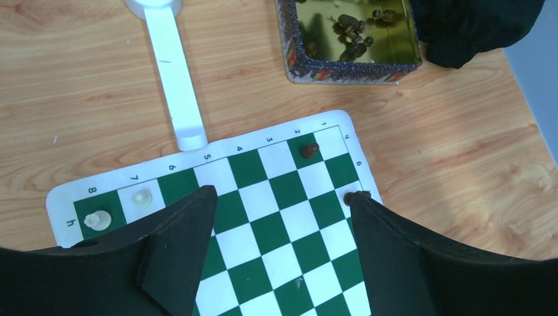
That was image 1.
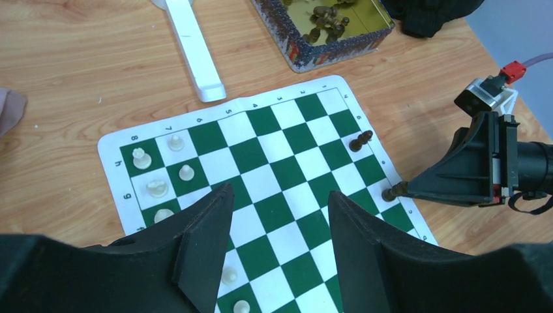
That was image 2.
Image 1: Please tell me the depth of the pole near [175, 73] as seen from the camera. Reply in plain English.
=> 0.296 meters.
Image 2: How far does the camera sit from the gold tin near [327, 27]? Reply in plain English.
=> About 0.445 meters from the camera.
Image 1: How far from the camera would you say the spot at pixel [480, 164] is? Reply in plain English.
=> It's about 0.426 meters away.
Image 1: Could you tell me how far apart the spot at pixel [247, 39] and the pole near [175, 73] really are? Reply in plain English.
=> Just about 0.106 meters.
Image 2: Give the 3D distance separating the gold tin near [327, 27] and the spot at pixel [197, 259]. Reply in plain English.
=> Looks like 0.442 meters.
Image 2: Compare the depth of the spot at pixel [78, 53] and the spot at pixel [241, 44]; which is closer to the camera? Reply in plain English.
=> Pretty sure it's the spot at pixel [78, 53].
